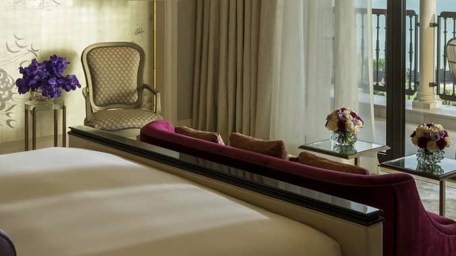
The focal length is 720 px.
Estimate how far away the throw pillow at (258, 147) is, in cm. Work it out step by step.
Edges: (228, 138), (287, 151)
Physical span ≈ 25.0 cm
Span in the image = √((287 - 228)² + (151 - 138)²) = 60 px
Distance from the camera = focal length × physical span / span in the image = 720 × 25.0 / 60 = 300.0 cm
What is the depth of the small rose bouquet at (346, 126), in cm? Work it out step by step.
Edges: (324, 125), (363, 125)
Physical span ≈ 22.8 cm
Span in the image = 363 - 324 = 39 px
Distance from the camera = focal length × physical span / span in the image = 720 × 22.8 / 39 = 420.9 cm
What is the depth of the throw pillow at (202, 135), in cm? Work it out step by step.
Edges: (174, 127), (223, 139)
Physical span ≈ 22.8 cm
Span in the image = √((223 - 174)² + (139 - 127)²) = 50 px
Distance from the camera = focal length × physical span / span in the image = 720 × 22.8 / 50 = 328.3 cm
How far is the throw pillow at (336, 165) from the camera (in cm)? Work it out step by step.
Edges: (297, 156), (369, 172)
Physical span ≈ 28.4 cm
Span in the image = √((369 - 297)² + (172 - 156)²) = 74 px
Distance from the camera = focal length × physical span / span in the image = 720 × 28.4 / 74 = 276.3 cm
